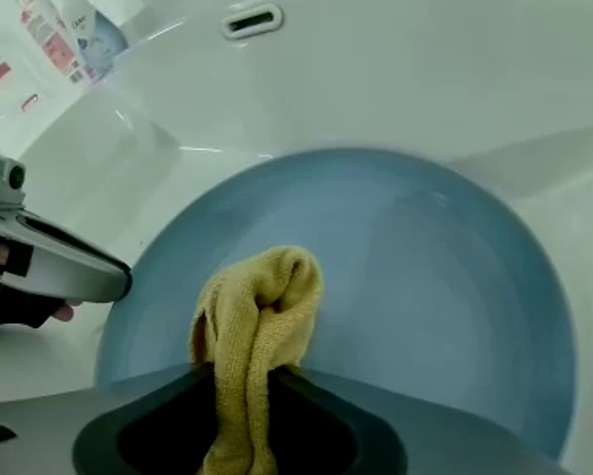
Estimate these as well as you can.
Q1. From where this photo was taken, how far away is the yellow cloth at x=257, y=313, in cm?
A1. 9 cm

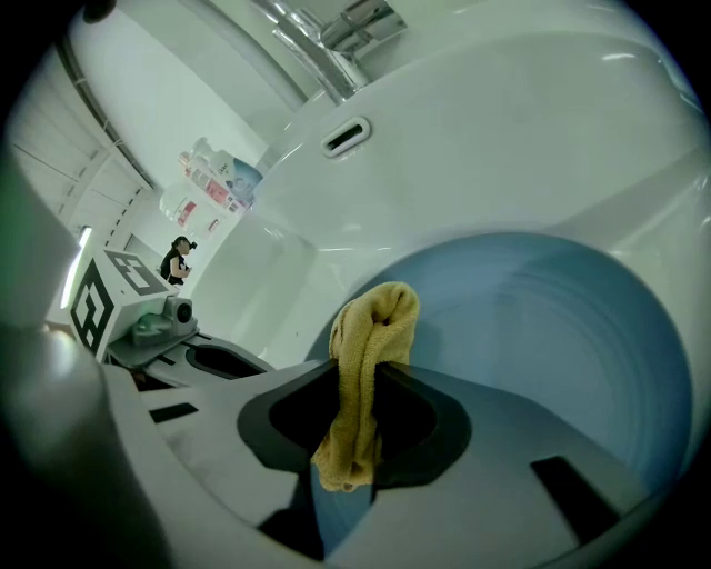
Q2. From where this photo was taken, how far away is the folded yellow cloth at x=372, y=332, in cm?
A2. 10 cm

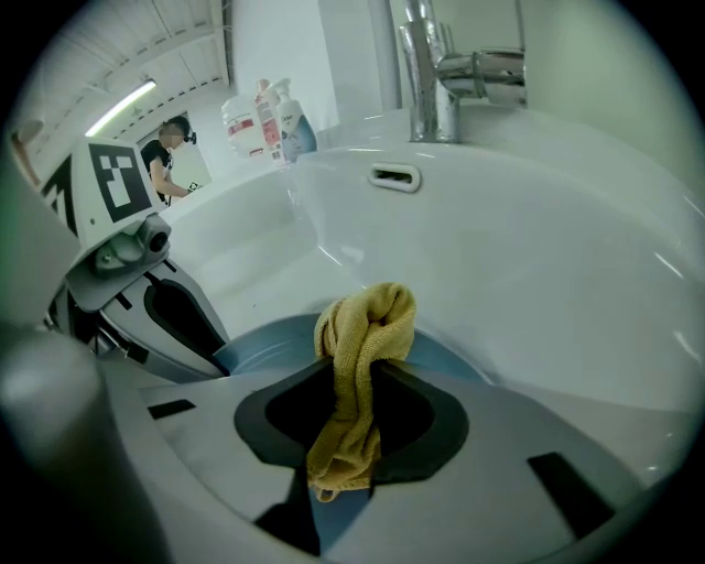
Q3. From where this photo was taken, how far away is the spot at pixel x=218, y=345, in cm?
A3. 11 cm

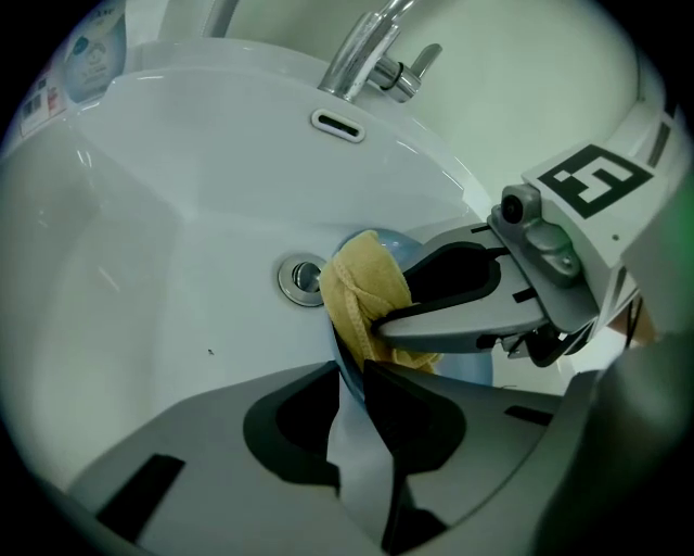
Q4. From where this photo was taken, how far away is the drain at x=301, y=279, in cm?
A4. 16 cm

